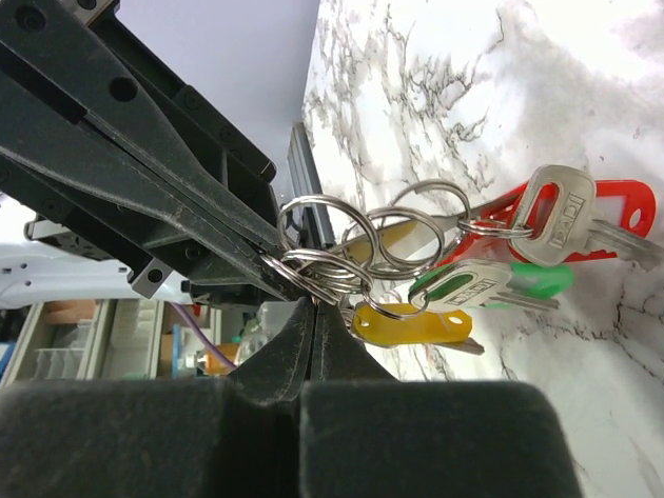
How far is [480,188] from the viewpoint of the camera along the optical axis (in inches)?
8.00

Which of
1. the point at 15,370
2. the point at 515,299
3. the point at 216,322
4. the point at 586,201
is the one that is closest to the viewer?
the point at 586,201

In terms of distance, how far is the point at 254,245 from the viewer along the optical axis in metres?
0.110

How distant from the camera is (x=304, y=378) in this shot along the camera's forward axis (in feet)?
0.254

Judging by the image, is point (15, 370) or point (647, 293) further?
point (15, 370)

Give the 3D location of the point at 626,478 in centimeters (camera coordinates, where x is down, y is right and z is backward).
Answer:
(7.2, 9.3, -12.7)

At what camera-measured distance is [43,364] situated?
2118mm

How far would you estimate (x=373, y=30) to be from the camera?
1.135 feet

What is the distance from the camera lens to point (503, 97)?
7.35 inches

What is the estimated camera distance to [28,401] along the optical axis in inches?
1.31

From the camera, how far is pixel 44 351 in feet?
7.077

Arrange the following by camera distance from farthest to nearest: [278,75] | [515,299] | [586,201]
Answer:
[278,75] > [515,299] > [586,201]

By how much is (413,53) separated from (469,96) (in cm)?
8.2

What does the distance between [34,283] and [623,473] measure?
18.38 inches

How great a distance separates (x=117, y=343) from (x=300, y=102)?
2141 mm

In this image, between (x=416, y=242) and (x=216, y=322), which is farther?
(x=216, y=322)

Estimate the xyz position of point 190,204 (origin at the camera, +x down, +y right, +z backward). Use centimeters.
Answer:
(-1.2, -3.9, -11.4)

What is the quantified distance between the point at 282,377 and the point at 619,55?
145 millimetres

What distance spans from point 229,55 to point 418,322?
0.570 m

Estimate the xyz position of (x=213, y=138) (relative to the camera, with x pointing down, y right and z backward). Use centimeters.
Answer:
(-4.4, -4.7, -16.5)

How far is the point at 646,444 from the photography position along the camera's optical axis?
0.122 metres

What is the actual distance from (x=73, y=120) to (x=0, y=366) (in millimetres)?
2438

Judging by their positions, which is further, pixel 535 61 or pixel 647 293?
pixel 535 61
